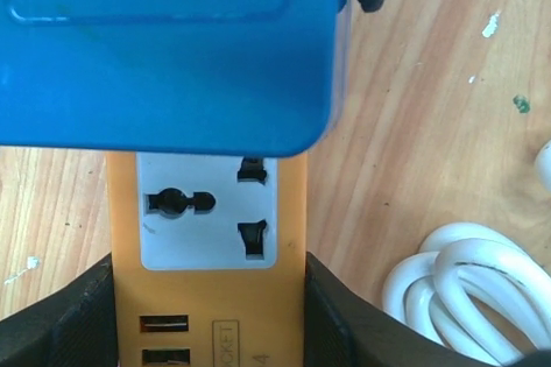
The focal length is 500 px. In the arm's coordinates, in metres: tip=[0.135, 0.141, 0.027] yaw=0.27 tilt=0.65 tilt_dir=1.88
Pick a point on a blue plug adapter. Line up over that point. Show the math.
Blue plug adapter: pixel (143, 36)
Spot straight below the gripper: (213, 263)
Gap right in the image ~ -0.002 m
Gap up in the image ~ 0.056 m
Image right, in the arm's axes = (cos(yaw), sin(yaw)) = (cos(0.27), sin(0.27)) = (0.964, 0.267)
Image up, in the arm's axes = (-sin(yaw), cos(yaw)) = (-0.267, 0.964)
Move = gap right * image right + gap up * image up = -0.002 * (0.964, 0.267) + 0.056 * (-0.267, 0.964) = (-0.017, 0.053) m
Target = tip + move = (0.135, 0.141) + (-0.017, 0.053) = (0.118, 0.194) m
Distance to move = sqrt((-0.017)**2 + 0.053**2) = 0.056 m
Lined up to begin with (within 0.02 m)? 0.056 >= 0.02, so no
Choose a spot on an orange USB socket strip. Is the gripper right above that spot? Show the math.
Orange USB socket strip: pixel (207, 211)
Spot straight below the gripper: (213, 263)
Gap right in the image ~ 0.000 m
Gap up in the image ~ 0.022 m
Image right, in the arm's axes = (cos(yaw), sin(yaw)) = (cos(0.27), sin(0.27)) = (0.964, 0.267)
Image up, in the arm's axes = (-sin(yaw), cos(yaw)) = (-0.267, 0.964)
Move = gap right * image right + gap up * image up = 0.000 * (0.964, 0.267) + 0.022 * (-0.267, 0.964) = (-0.006, 0.021) m
Target = tip + move = (0.135, 0.141) + (-0.006, 0.021) = (0.129, 0.162) m
Distance to move = sqrt((-0.006)**2 + 0.021**2) = 0.022 m
Lined up (within 0.02 m)? 0.022 >= 0.02, so no
